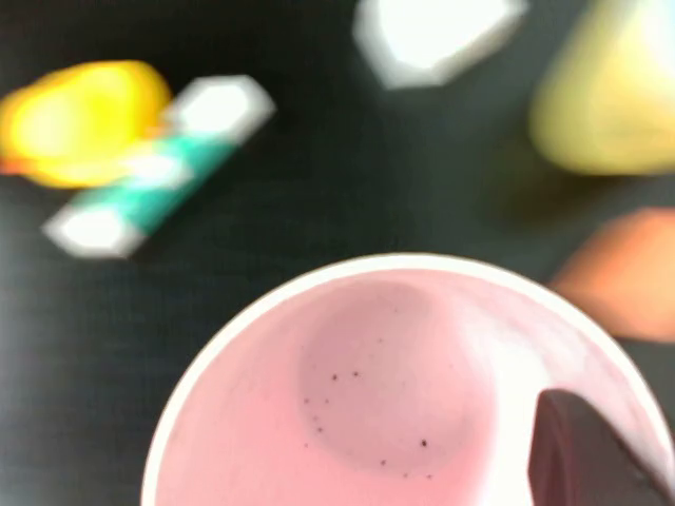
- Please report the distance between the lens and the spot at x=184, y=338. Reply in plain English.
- About 28.8 centimeters from the camera.
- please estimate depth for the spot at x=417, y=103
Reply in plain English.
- 31.6 centimeters or so.
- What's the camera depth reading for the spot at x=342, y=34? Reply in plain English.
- Somewhere near 31.8 centimeters.
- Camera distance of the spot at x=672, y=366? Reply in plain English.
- Looks like 32.1 centimeters.
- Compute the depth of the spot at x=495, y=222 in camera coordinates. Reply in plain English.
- Roughly 31.4 centimeters.
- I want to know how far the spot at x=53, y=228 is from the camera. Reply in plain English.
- I'd say 28.8 centimeters.
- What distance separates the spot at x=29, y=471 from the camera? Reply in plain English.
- Approximately 27.1 centimeters.
